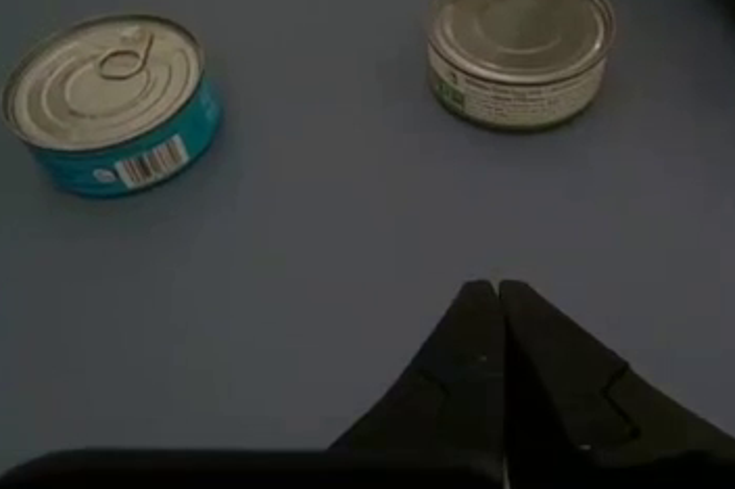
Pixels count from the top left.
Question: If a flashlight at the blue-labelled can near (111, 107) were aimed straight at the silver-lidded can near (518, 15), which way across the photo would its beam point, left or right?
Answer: Right

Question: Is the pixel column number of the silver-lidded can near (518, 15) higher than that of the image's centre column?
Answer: Yes

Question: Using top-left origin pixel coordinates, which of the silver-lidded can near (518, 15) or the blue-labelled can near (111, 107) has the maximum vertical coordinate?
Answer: The blue-labelled can

